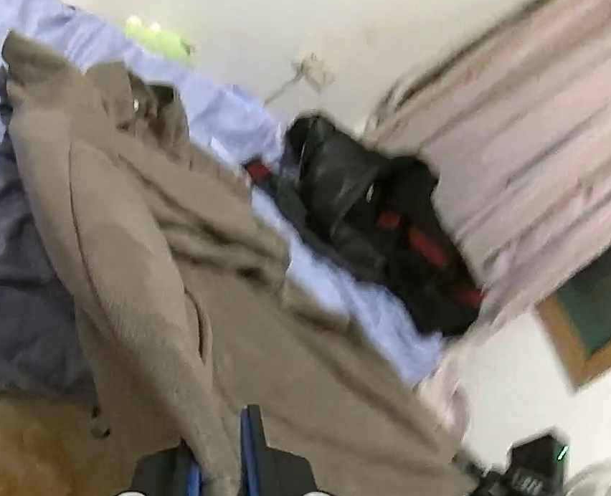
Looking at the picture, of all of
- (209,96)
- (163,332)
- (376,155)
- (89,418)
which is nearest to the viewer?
(163,332)

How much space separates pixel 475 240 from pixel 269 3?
906 mm

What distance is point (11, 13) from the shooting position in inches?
20.39

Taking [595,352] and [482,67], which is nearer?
[595,352]

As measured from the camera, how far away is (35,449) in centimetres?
28.1

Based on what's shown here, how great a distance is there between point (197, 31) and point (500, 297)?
3.705ft

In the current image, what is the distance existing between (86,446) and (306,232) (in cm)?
73.5

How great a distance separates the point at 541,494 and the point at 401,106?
1.46m

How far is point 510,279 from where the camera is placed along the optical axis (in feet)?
3.68

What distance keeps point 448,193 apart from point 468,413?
0.66 metres

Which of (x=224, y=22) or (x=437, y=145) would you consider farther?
(x=437, y=145)

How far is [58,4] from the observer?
2.092ft

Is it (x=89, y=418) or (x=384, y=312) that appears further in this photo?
(x=384, y=312)

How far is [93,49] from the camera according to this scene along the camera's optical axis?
690 millimetres

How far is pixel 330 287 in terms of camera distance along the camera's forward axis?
89.7cm

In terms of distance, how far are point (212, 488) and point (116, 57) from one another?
2.770ft

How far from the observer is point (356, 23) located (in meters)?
1.34

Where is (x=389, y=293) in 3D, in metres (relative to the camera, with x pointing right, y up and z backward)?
(0.199, -0.103, -1.034)

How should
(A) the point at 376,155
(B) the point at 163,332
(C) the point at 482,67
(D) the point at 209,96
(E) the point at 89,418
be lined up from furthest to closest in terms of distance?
(C) the point at 482,67 > (A) the point at 376,155 > (D) the point at 209,96 > (E) the point at 89,418 > (B) the point at 163,332

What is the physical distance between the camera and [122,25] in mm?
1062

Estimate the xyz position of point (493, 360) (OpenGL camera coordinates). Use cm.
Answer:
(53.9, -29.1, -113.7)

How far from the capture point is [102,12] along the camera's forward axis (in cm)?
100.8

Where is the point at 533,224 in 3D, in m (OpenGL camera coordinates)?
(0.634, 0.086, -1.114)
